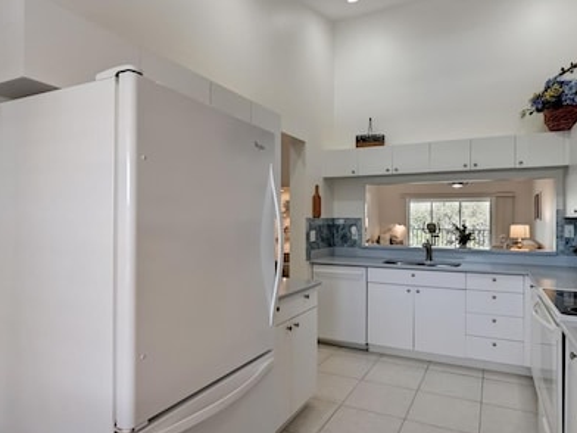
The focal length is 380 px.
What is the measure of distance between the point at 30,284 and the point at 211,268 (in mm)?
606

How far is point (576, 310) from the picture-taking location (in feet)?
5.59

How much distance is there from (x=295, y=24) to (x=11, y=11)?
109 inches

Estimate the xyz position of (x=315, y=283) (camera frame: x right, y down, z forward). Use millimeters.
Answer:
(196, 453, 2547)

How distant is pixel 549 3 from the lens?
3344 mm

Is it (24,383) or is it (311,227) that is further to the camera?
(311,227)

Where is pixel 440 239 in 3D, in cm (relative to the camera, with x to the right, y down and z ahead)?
(164, 24, 390)

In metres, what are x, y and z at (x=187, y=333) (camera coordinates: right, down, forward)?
(-0.34, 0.41, 1.35)

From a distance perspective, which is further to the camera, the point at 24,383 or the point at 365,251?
the point at 365,251

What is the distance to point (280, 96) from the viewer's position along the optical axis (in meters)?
3.59

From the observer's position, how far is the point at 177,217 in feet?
4.32

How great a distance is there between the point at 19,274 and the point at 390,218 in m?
3.45

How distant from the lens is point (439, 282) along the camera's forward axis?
11.0 ft

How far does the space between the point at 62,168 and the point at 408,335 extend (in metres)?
3.15

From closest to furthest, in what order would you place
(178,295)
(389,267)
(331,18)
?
(178,295) < (389,267) < (331,18)

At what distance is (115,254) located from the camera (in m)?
1.19

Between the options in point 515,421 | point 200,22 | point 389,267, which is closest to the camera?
point 515,421

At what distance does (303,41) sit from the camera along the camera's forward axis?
3.91 meters

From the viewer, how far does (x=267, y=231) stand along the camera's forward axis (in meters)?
1.82

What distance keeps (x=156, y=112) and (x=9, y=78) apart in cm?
68

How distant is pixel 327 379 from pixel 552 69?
350cm

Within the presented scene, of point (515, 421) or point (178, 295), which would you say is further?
point (515, 421)

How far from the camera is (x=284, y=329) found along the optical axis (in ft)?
7.39
